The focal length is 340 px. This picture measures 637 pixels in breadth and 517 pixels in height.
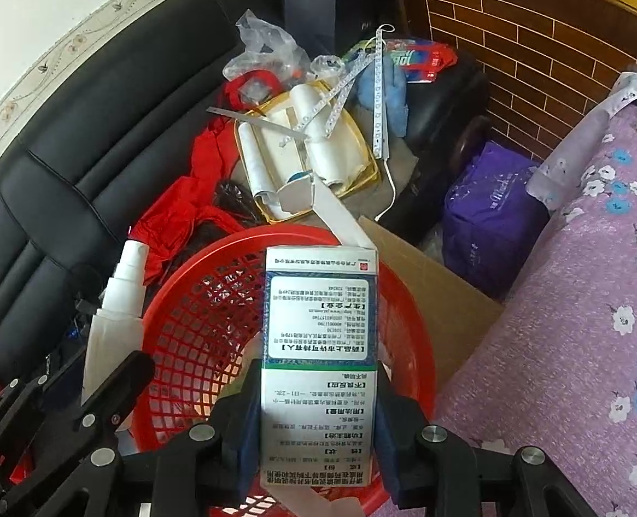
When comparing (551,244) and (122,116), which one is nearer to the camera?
(551,244)

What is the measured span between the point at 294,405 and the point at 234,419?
0.066ft

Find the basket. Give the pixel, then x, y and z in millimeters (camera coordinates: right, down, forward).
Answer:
(188,298), at (-100, 30, 244)

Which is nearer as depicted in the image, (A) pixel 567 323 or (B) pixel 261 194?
(A) pixel 567 323

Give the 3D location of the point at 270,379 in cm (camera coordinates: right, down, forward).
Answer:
(-1.4, 3.5, 9.4)

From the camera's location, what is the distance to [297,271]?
0.327ft

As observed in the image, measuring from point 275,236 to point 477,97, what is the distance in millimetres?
796

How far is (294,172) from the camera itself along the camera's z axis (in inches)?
25.77

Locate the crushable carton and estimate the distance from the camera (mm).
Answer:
(320, 358), 95 mm

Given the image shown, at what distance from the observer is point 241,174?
0.74 m

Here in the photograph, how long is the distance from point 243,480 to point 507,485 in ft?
0.21

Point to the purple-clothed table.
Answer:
[620, 369]

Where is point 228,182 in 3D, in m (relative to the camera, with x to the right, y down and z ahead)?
(-0.206, -0.177, 0.746)

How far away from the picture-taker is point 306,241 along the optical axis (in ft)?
0.74

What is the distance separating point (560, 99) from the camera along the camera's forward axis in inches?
22.82

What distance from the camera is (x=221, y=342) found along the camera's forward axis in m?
0.27

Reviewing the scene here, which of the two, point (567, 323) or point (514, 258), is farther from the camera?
point (514, 258)

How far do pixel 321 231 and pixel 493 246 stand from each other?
0.70m

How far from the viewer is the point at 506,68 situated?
0.66 meters

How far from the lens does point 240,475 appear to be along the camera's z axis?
6.5 cm
